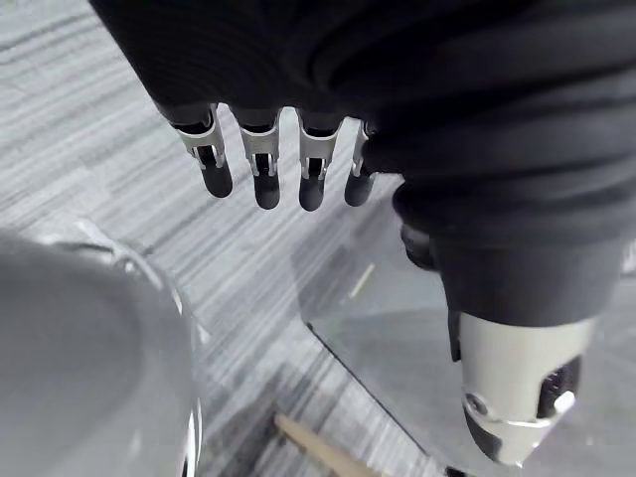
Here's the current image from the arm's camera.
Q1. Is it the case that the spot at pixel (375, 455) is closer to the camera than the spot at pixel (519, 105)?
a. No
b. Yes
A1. a

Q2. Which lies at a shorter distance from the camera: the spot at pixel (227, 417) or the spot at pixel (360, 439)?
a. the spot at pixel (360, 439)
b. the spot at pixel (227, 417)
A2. b

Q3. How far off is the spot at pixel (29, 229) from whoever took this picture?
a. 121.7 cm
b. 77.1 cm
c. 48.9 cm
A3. c

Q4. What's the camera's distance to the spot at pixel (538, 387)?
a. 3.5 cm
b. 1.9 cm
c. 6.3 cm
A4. c

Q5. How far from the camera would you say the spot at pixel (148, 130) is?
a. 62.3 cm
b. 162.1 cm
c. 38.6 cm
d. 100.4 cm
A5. a

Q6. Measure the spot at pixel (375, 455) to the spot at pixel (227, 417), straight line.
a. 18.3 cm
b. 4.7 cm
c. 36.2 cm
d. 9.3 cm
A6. c

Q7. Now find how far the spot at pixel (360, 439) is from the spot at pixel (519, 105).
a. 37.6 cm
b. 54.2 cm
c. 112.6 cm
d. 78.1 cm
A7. d

